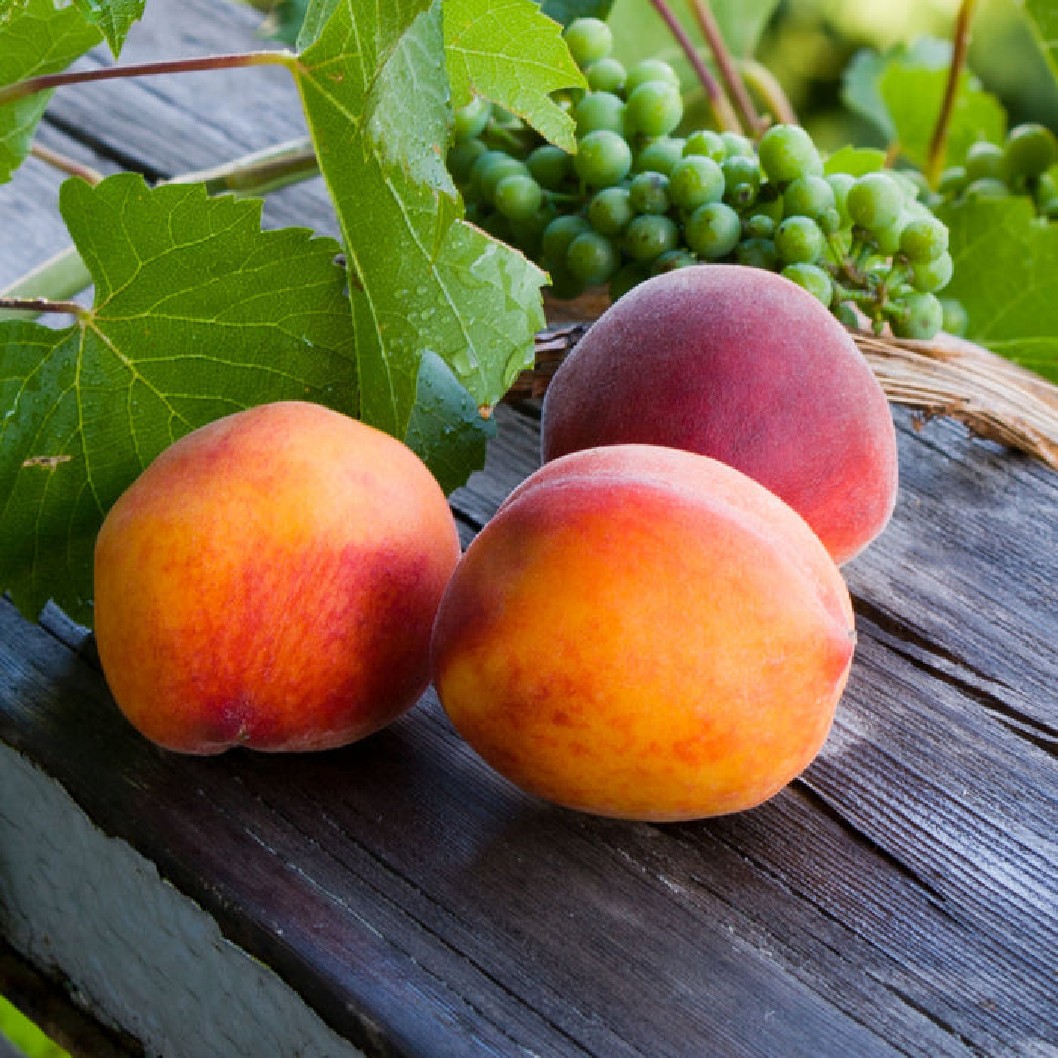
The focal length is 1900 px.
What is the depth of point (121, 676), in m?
0.316
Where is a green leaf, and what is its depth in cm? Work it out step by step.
Position in the image: (919, 100)
Opposite edges: (845, 71), (1004, 133)
Size in the image = √((1004 - 845)² + (133 - 71)²) = 171 px
Physical size ≈ 5.0 cm
Distance = focal length × physical size / size in the image = 1900 × 5.0 / 171 = 55.6 cm
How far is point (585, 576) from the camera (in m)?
0.300
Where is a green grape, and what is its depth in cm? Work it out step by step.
Position in the image: (788, 154)
Opposite edges: (761, 141), (821, 170)
Size in the image = √((821 - 761)² + (170 - 141)²) = 67 px
Physical size ≈ 1.4 cm
Distance = focal length × physical size / size in the image = 1900 × 1.4 / 67 = 39.7 cm
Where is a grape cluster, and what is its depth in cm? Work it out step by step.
Position in the image: (694, 200)
Opposite edges: (458, 136), (948, 263)
Size in the image = √((948 - 458)² + (263 - 136)²) = 506 px
Physical size ≈ 11.0 cm
Distance = focal length × physical size / size in the image = 1900 × 11.0 / 506 = 41.3 cm
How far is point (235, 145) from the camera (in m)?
0.517
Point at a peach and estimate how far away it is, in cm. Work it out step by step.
Position in the image: (644, 638)
Opposite edges: (436, 623), (853, 650)
Size in the image = √((853 - 436)² + (650 - 623)²) = 418 px
Physical size ≈ 6.6 cm
Distance = focal length × physical size / size in the image = 1900 × 6.6 / 418 = 30.0 cm
